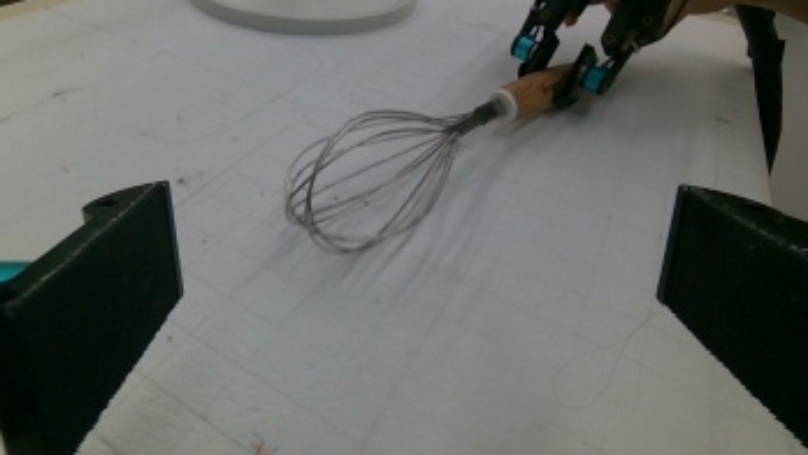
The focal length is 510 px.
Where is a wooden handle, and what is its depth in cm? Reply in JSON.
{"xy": [523, 98], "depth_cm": 30.0}
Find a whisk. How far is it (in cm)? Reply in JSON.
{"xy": [368, 177], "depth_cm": 25.7}
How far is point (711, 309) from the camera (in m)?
0.08
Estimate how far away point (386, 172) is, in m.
0.26
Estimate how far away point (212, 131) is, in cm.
27.8
